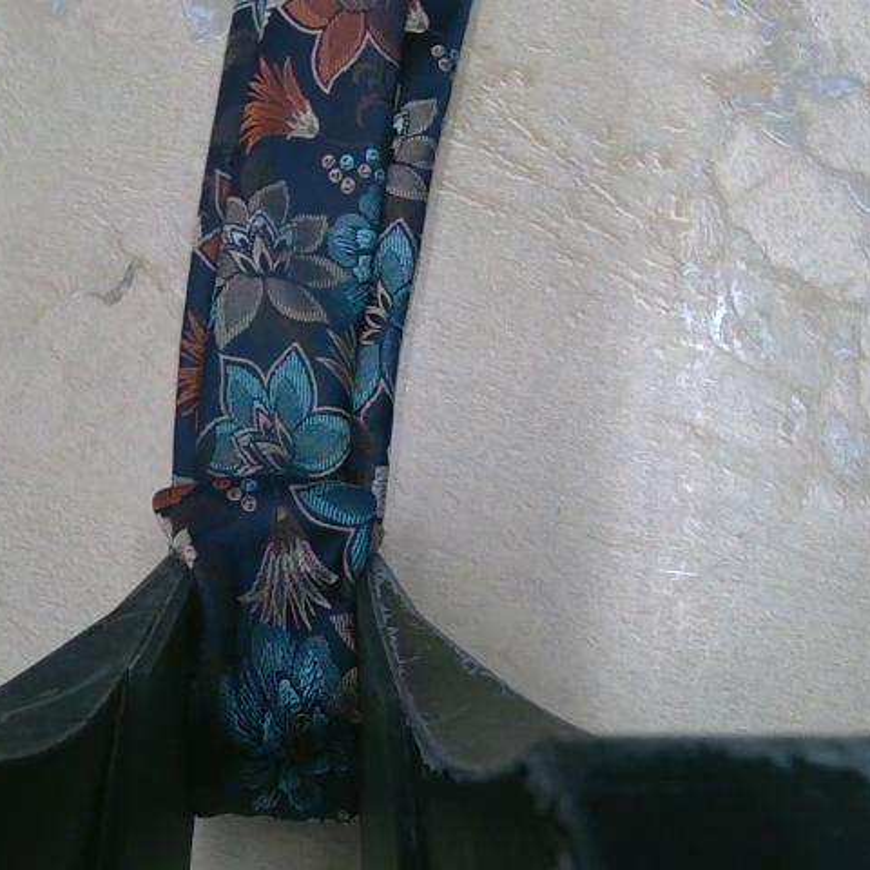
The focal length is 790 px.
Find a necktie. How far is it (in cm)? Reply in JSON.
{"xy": [341, 64], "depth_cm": 16.3}
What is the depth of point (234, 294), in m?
0.15
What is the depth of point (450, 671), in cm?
8.9
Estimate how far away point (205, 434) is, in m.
0.15
